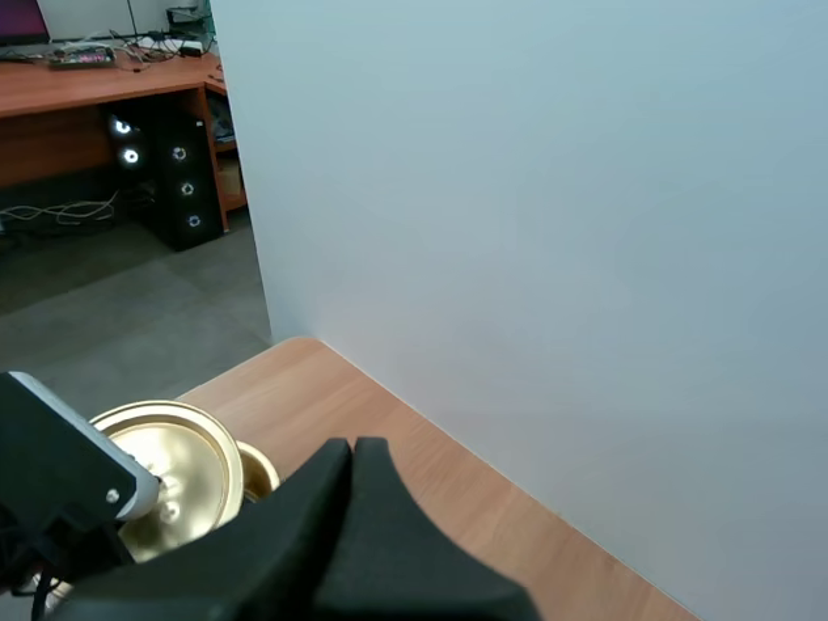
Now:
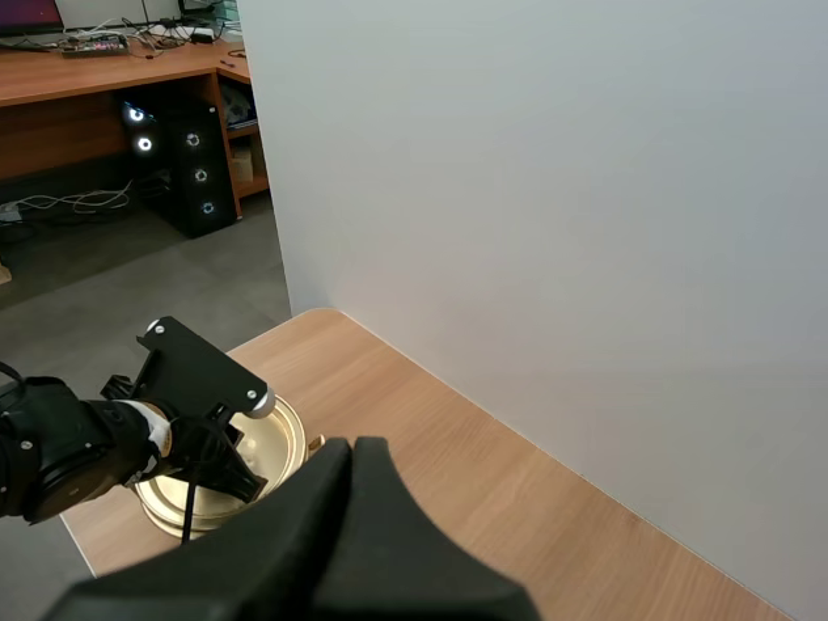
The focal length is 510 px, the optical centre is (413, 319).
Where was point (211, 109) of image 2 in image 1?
[198, 123]
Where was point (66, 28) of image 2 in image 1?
[52, 39]
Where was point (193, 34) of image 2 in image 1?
[182, 47]
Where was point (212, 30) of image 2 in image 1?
[201, 44]
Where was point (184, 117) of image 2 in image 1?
[170, 130]
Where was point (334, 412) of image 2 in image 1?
[312, 446]
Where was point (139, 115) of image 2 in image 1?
[125, 128]
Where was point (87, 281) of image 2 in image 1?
[69, 294]
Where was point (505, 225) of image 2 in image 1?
[481, 268]
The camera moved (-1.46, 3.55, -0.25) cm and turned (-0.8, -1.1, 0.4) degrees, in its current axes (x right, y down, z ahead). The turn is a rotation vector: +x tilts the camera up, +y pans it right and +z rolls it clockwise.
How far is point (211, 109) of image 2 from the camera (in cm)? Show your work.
Match in image 1: (198, 123)
Lens distortion: small
With the camera's turn undone = (198, 123) rotated by (0.8, 1.1, -0.4) degrees = (207, 118)
Parallax in y = 118 - 109 = 9 px, too small to triangulate
Estimated depth ≈ 211.3 cm
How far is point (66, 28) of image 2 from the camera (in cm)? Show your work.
Match in image 1: (52, 39)
Lens distortion: small
With the camera's turn undone = (52, 39) rotated by (0.8, 1.1, -0.4) degrees = (62, 36)
Parallax in y = 36 - 28 = 8 px, too small to triangulate
Estimated depth ≈ 212.0 cm
